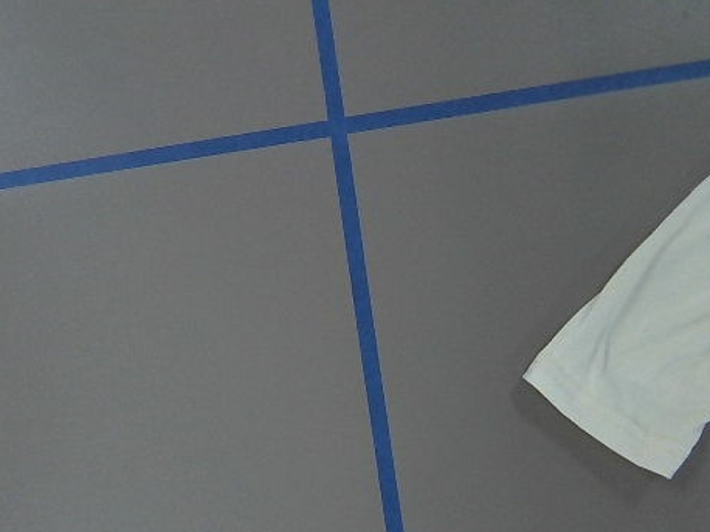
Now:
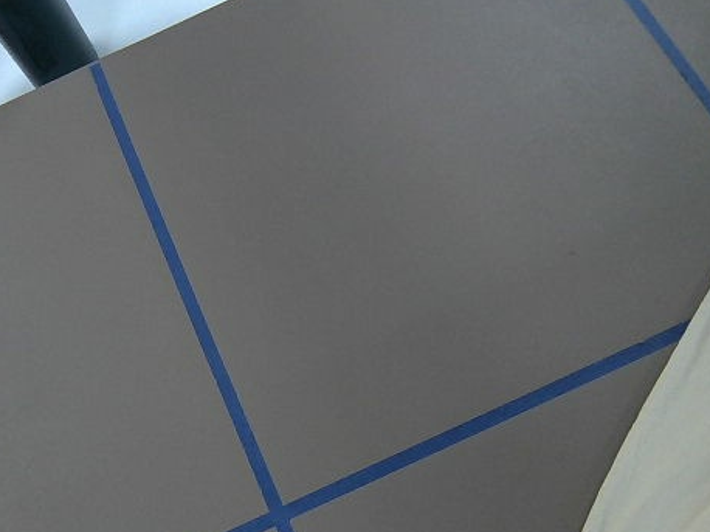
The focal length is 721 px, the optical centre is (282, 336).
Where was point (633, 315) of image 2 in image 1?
out of view
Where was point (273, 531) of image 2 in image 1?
[327, 140]
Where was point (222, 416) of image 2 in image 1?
[303, 0]
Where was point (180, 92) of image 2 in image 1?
out of view
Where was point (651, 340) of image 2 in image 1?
out of view
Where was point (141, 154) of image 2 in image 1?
out of view
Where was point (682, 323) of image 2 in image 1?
out of view
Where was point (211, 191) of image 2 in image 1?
out of view
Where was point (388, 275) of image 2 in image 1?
out of view
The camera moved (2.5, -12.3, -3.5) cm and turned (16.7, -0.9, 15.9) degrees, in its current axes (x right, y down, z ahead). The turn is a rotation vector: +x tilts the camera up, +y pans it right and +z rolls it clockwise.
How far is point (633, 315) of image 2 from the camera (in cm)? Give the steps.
Same point in image 1: out of view, so can't triangulate
Depth by eye: about 48.5 cm
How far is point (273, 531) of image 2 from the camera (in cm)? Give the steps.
Same point in image 1: (327, 140)
Lens distortion: small
Without the rotation = (327, 140) rotated by (-16.7, 0.9, -15.9) degrees = (311, 346)
Shift in y = 346 - 531 = -185 px
Pixels from centre = 346 - 336 = 10 px
Depth = (focal length * move down - pixels from centre * move ahead) / shift = (721 * (-12.3) - 10 * (-3.5)) / (-185) = (-8868.3 - (-35)) / (-185) = -8833.3 / (-185) = 47.7 cm
